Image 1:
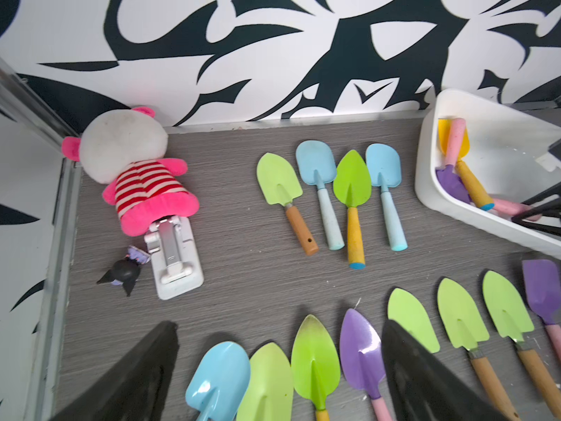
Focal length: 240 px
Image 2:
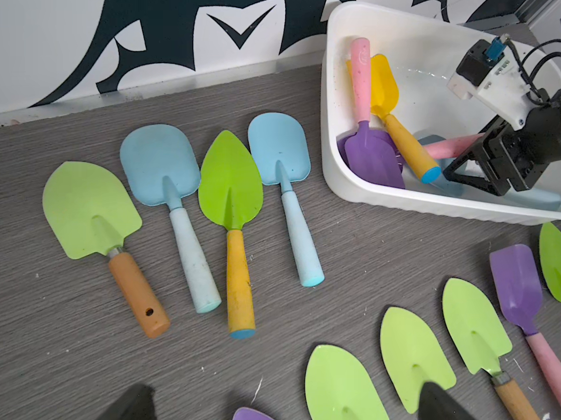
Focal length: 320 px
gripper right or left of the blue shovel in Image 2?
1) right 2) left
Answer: 1
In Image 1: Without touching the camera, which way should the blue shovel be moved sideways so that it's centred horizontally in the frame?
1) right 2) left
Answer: 2
